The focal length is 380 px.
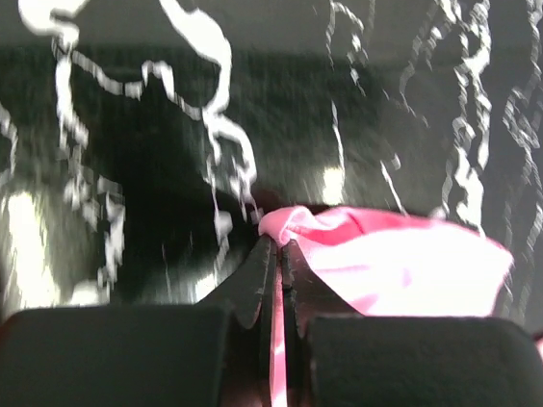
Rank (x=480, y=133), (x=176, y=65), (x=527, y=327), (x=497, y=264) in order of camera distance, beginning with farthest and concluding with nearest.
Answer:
1. (x=527, y=327)
2. (x=497, y=264)
3. (x=480, y=133)
4. (x=176, y=65)

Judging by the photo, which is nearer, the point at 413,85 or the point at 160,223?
the point at 160,223

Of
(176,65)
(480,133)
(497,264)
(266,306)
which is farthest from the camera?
(497,264)

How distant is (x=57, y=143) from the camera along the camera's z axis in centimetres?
12.2

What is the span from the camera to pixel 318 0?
0.141m

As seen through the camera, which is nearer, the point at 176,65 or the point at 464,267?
the point at 176,65

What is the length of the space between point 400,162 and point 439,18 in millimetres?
66

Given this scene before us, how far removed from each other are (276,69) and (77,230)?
92 mm

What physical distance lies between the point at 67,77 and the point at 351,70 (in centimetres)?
10.5

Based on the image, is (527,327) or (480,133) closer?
(480,133)

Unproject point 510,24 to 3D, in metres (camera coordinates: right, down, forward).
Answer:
(0.120, -0.090, 0.180)

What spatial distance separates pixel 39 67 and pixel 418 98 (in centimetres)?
14.9

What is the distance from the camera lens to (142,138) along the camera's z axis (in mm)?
131

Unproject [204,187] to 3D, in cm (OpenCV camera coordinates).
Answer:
(-2.5, -0.6, 14.3)

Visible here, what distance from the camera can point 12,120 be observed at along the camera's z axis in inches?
4.58

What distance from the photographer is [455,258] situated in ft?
0.638

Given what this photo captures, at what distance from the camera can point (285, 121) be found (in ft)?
0.488

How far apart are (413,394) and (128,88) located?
0.408 feet

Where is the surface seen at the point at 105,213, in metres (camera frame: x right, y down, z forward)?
(-0.058, 0.003, 0.133)

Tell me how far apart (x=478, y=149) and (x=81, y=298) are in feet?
0.644

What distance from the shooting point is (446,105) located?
0.580 feet

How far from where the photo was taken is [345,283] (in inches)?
6.56

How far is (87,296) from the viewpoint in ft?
0.452
